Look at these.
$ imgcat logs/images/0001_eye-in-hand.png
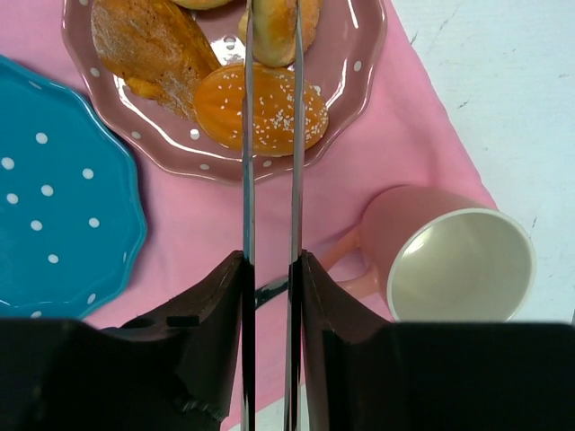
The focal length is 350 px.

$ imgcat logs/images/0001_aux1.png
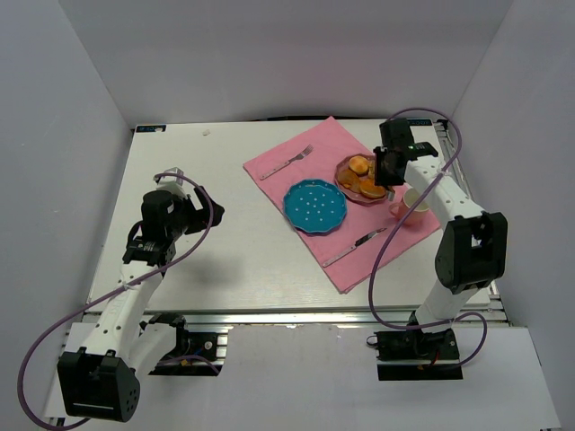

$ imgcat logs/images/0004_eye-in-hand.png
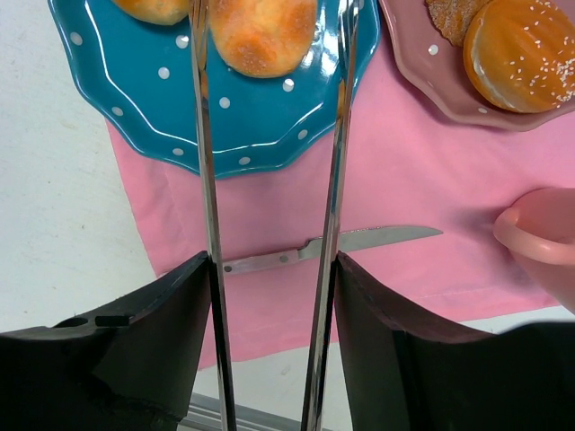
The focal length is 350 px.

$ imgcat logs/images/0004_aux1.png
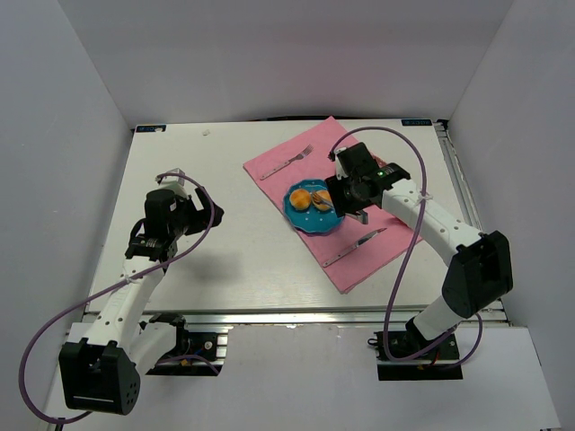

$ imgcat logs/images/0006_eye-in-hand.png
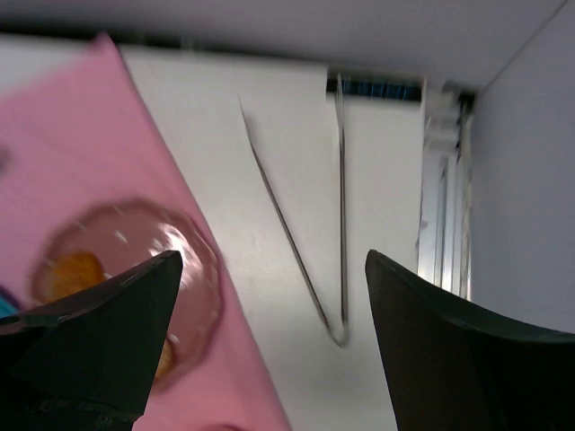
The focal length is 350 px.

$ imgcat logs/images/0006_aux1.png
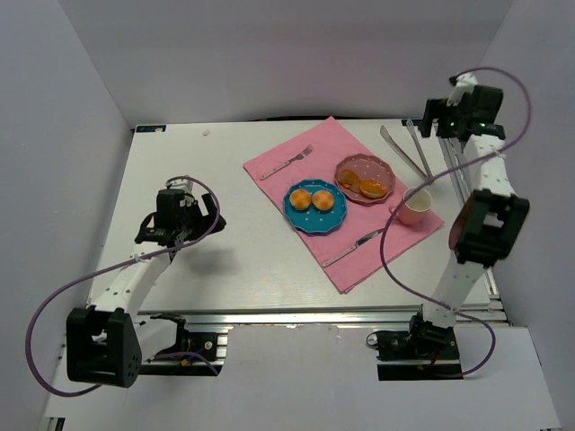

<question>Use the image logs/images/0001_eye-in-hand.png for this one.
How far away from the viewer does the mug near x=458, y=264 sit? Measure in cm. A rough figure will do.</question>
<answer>~24 cm.</answer>
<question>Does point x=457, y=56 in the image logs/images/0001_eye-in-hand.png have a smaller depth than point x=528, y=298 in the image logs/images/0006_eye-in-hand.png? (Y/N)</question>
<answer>Y.</answer>
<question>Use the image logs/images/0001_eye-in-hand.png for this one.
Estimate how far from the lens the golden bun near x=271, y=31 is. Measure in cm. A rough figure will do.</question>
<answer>~17 cm.</answer>
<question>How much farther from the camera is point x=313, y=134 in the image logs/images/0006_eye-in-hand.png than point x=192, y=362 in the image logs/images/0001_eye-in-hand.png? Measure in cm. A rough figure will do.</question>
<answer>32 cm.</answer>
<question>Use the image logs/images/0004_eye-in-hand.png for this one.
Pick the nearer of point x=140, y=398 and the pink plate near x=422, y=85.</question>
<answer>Point x=140, y=398.</answer>
